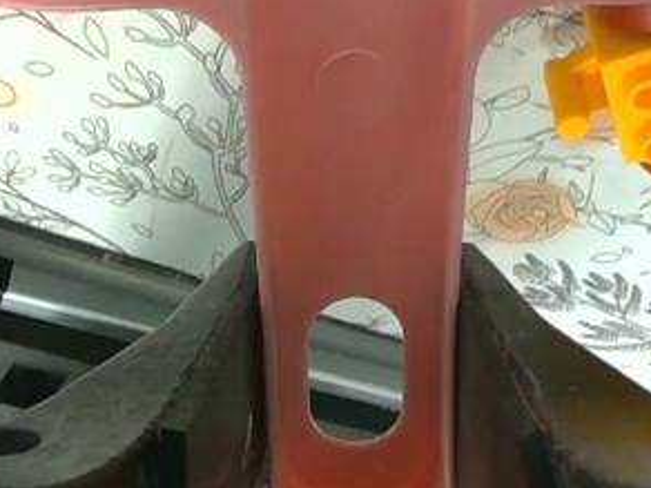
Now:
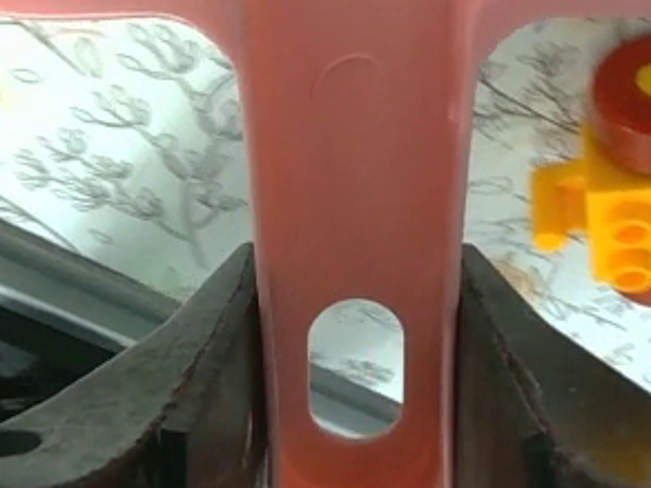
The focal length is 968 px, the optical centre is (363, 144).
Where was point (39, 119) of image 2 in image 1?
[60, 113]
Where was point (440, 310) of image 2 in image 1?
on the gripper
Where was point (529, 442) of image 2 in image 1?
on the gripper
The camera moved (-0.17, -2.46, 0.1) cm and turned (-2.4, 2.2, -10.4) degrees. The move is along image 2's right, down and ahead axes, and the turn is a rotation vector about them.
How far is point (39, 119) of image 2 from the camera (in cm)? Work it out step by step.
In image 1: (60, 113)
Lens distortion: small
With the camera's turn undone = (60, 113) rotated by (2.4, -2.2, 10.4) degrees = (32, 13)
Disparity in y = 13 - 119 = -106 px
Pixels from centre = 13 - 144 = -131 px
Depth = (focal length * move down - pixels from centre * move ahead) / disparity = (968 * (-2.46) - (-131) * 0.1) / (-106) = (-2381.28 - (-13.1)) / (-106) = -2368.18 / (-106) = 22.3 cm
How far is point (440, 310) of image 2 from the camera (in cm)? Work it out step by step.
In image 1: it moves with the camera, so can't triangulate
Depth by eye ≈ 12.5 cm
